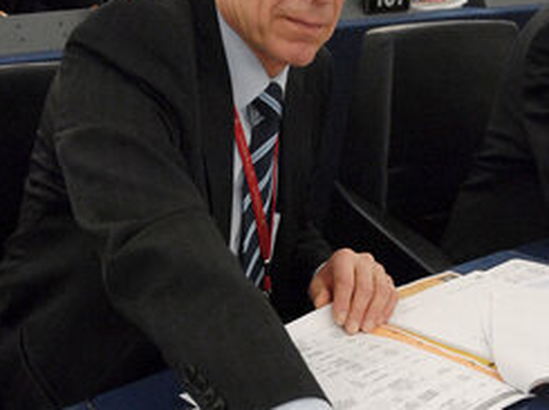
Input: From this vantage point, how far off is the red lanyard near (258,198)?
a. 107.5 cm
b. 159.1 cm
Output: b
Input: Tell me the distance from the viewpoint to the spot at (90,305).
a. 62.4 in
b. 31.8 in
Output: a
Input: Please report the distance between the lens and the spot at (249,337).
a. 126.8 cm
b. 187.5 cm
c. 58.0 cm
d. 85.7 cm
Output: a
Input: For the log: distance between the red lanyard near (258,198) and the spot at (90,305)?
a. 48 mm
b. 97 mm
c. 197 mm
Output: c
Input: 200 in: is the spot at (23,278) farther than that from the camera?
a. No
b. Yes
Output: a
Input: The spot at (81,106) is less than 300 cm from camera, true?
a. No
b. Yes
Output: b
